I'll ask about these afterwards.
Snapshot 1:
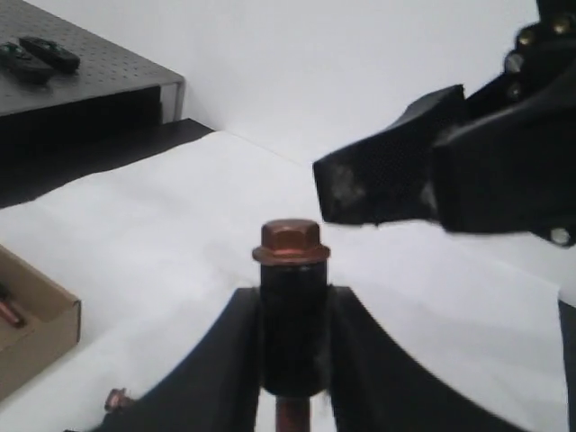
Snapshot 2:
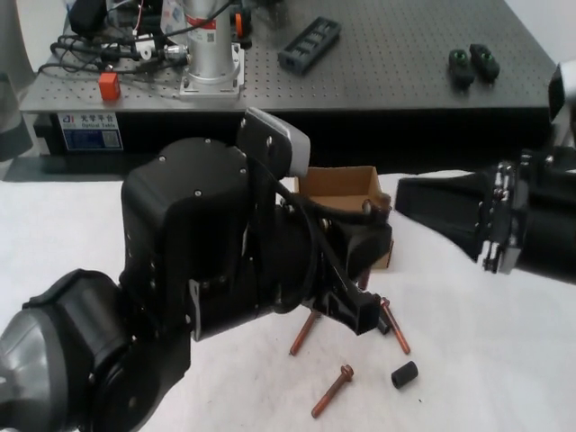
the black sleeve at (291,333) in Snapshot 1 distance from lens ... 0.107 metres
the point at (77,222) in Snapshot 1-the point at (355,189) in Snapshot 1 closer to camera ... The point at (355,189) in Snapshot 1
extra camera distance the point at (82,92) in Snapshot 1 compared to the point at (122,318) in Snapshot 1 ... 0.259 metres
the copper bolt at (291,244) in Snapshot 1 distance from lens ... 0.111 metres
